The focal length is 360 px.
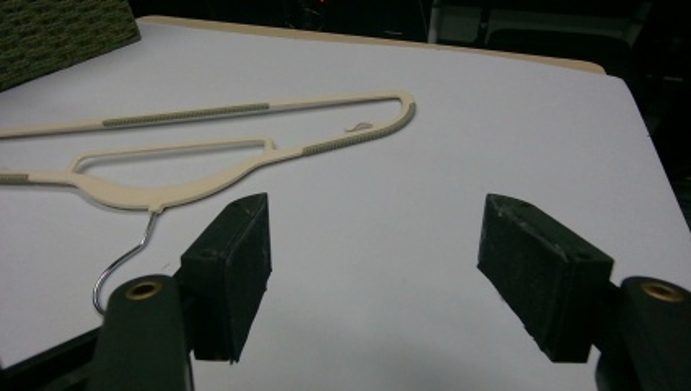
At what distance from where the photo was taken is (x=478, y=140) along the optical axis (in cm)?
29.1

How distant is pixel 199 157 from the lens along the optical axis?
0.28 meters

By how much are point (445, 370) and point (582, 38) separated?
1.30 meters

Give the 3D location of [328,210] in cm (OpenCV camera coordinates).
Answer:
(-1.1, 1.0, 23.3)

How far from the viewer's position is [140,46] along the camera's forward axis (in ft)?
1.62

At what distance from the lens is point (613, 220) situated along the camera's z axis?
0.22m

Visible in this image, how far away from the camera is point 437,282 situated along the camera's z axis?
0.620 ft

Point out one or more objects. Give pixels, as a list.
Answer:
- hanger (202, 153)
- wire hook (123, 261)

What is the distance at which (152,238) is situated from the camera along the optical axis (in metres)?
0.22

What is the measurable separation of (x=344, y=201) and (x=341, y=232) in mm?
28

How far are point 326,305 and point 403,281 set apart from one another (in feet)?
0.14

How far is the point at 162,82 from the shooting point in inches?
15.66

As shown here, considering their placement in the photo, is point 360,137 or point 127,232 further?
point 360,137

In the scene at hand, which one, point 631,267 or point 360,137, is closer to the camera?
point 631,267

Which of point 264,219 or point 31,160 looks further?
point 31,160

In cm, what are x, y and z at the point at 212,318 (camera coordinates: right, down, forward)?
(-2.6, 2.4, 7.0)

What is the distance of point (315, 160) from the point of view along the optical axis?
275 mm

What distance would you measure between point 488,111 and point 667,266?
0.18 meters
